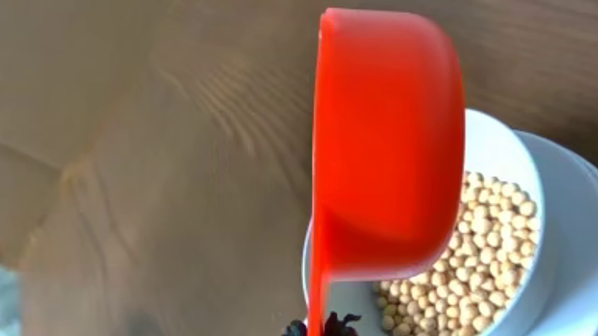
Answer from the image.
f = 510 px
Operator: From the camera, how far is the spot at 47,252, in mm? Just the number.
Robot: 840
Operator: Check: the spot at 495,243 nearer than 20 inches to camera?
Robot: yes
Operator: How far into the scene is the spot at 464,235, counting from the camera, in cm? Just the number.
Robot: 23.8
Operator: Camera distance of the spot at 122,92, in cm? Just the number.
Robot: 92.3
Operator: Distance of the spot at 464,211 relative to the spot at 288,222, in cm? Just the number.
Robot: 19.6
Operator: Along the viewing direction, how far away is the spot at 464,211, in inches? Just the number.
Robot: 9.7
